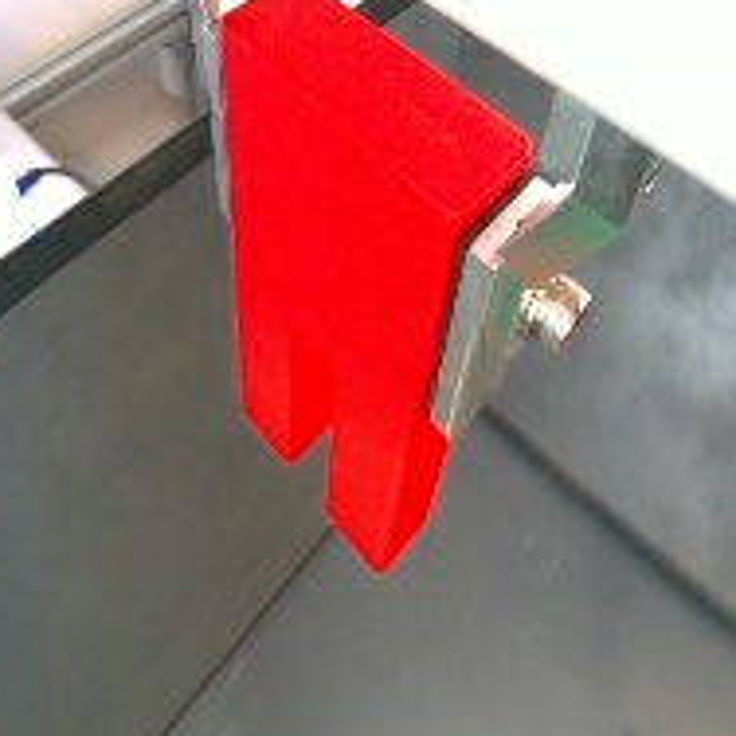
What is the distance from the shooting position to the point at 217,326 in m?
0.387

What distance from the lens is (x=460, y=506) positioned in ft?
1.540

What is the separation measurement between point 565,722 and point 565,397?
0.584 feet

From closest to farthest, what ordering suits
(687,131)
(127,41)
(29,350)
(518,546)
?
(687,131) < (29,350) < (518,546) < (127,41)

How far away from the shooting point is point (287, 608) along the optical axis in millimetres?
417

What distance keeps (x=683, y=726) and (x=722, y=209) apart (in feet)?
0.859

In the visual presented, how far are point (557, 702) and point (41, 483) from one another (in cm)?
33.6

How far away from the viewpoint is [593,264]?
481mm

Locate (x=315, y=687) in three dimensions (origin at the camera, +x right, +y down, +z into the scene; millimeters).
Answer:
(-35, 157, 392)

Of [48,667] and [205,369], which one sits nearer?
[48,667]

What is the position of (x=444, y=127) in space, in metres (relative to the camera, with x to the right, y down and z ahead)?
(0.014, -0.034, 0.120)

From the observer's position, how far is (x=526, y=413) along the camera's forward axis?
49.6 centimetres

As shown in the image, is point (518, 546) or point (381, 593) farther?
point (518, 546)

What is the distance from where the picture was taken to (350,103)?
122 mm

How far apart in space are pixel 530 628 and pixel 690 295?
209 millimetres

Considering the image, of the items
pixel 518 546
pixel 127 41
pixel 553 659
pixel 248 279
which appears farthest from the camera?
pixel 127 41

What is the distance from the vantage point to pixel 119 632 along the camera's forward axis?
34.5cm

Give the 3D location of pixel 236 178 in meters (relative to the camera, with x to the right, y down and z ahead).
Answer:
(-0.032, -0.034, 0.148)

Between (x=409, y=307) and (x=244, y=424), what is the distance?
292mm

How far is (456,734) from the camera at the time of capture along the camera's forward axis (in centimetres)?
38.7

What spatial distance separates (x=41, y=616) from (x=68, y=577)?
2.1 centimetres

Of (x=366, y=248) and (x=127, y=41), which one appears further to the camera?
(x=127, y=41)

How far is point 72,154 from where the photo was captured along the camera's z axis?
2.895ft
